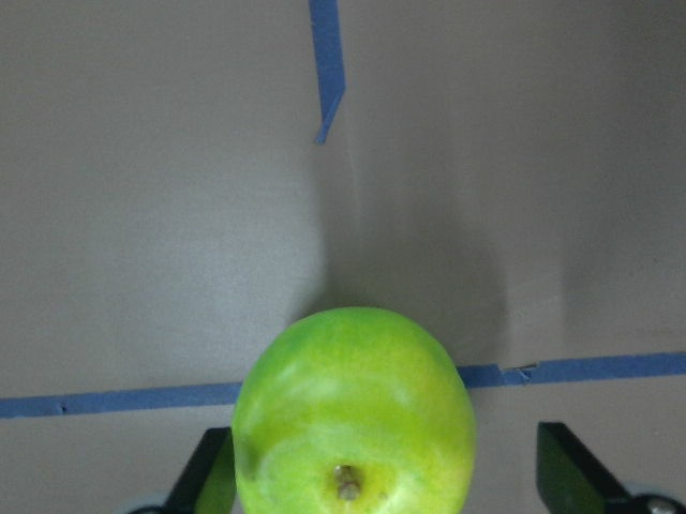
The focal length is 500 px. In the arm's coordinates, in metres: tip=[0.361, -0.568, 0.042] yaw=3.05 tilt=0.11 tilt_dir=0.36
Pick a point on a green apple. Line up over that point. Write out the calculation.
Green apple: pixel (354, 414)
Going straight down, the gripper lands at: (381, 436)
Gap right in the image ≈ -0.008 m
Gap up in the image ≈ 0.016 m
Image right, in the arm's axes = (cos(yaw), sin(yaw)) = (cos(3.05), sin(3.05)) = (-0.996, 0.091)
Image up, in the arm's axes = (-sin(yaw), cos(yaw)) = (-0.091, -0.996)
Move = gap right × image right + gap up × image up = -0.008 × (-0.996, 0.091) + 0.016 × (-0.091, -0.996) = (0.007, -0.017) m
Target = tip + move = (0.361, -0.568) + (0.007, -0.017) = (0.368, -0.585) m
Distance to move = √(0.007² + (-0.017)²) = 0.018 m
Lined up before the move (within 0.02 m)? 0.018 < 0.02, so yes
